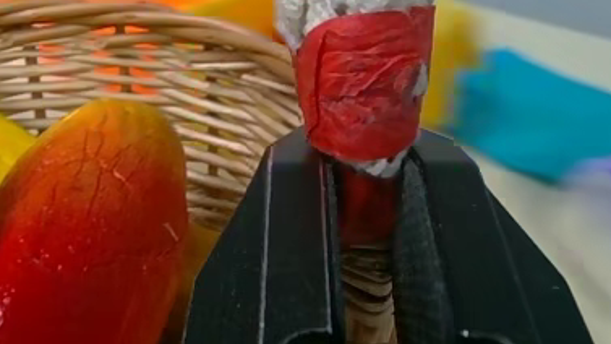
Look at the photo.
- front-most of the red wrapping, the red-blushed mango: the red wrapping
